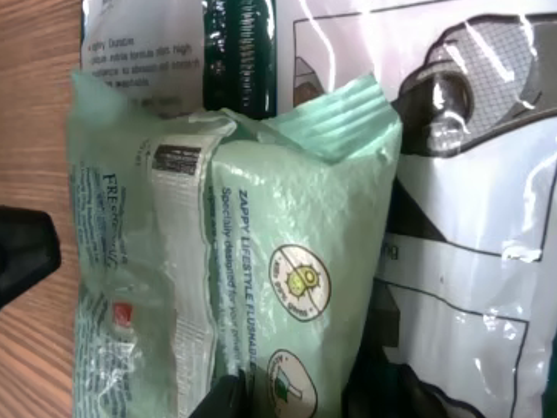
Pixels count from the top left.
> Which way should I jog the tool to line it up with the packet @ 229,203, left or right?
Left
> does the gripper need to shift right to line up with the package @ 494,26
Yep
